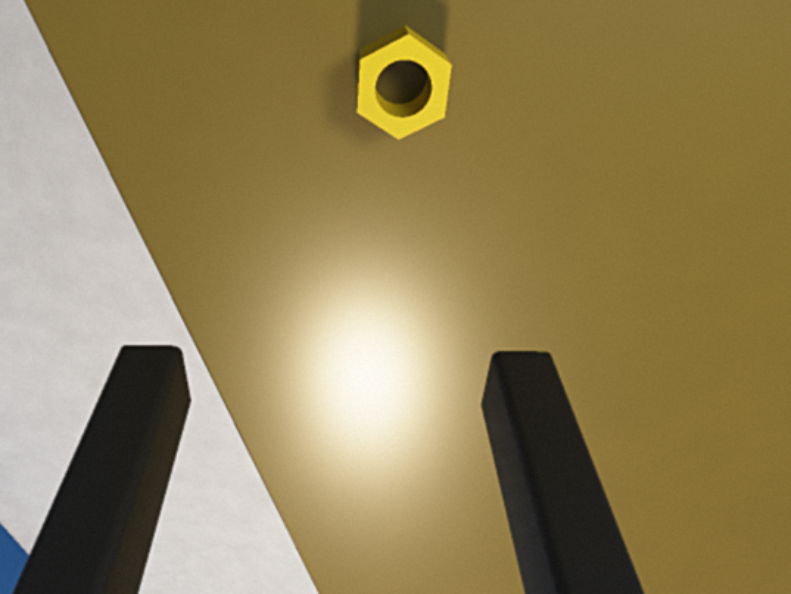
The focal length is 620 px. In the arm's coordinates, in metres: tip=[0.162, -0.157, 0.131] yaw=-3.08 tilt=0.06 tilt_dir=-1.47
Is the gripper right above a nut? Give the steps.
Nut: pixel (416, 108)
Where the gripper would land: (343, 120)
Offset right in the image ≈ 0.033 m
Offset up in the image ≈ 0.010 m
Image right, in the arm's axes = (cos(yaw), sin(yaw)) = (cos(-3.08), sin(-3.08)) = (-0.998, -0.062)
Image up, in the arm's axes = (-sin(yaw), cos(yaw)) = (0.062, -0.998)
Move = offset right × image right + offset up × image up = 0.033 × (-0.998, -0.062) + 0.010 × (0.062, -0.998) = (-0.032, -0.012) m
New position = tip + move = (0.162, -0.157) + (-0.032, -0.012) = (0.130, -0.169) m
Length of the move = √((-0.032)² + (-0.012)²) = 0.034 m
Lined up (within 0.02 m)? 0.034 ≥ 0.02, so no
